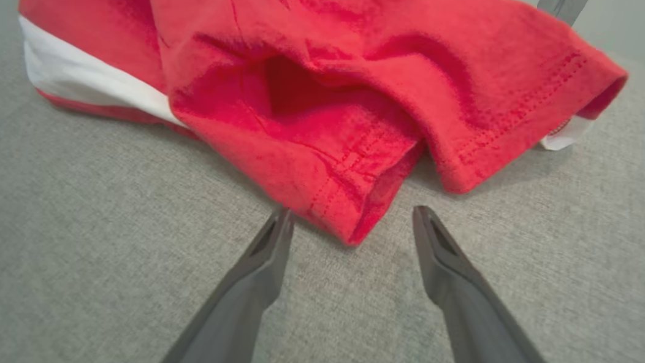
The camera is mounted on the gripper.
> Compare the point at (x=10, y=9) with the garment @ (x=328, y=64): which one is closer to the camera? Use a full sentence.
Of the point at (x=10, y=9) and the garment @ (x=328, y=64), the camera is closer to the garment @ (x=328, y=64).
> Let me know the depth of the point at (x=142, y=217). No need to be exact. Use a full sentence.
The z-distance from the camera to the point at (x=142, y=217) is 13 centimetres.
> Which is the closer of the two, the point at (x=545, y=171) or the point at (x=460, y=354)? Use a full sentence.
When the point at (x=545, y=171) and the point at (x=460, y=354) are compared by distance to the camera, the closer is the point at (x=460, y=354).
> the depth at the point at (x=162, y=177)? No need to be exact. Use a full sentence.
The point at (x=162, y=177) appears at a camera distance of 14 centimetres.
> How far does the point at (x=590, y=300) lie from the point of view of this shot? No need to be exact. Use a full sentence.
The z-distance from the camera to the point at (x=590, y=300) is 11 centimetres.
